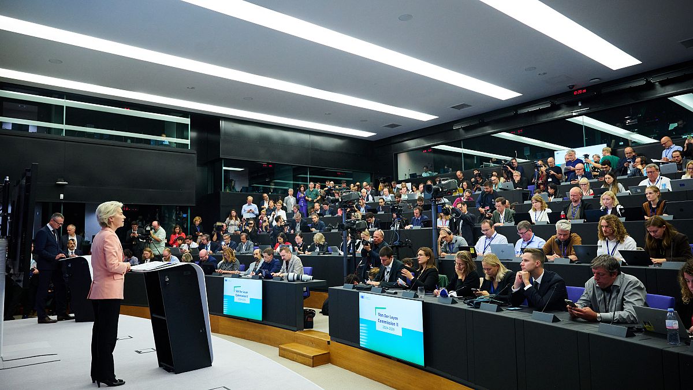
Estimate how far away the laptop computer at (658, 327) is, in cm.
260.2
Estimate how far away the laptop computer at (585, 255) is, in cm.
462.5
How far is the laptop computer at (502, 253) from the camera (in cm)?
535.5
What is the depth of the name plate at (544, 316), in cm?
306.4
